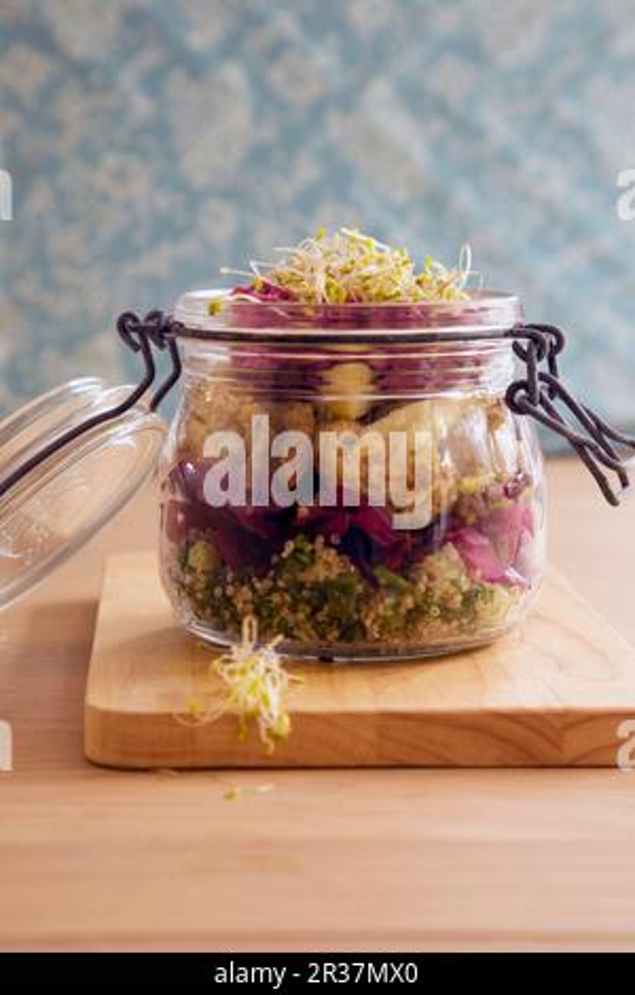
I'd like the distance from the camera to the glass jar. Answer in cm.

66.4

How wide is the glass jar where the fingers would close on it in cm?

10.6

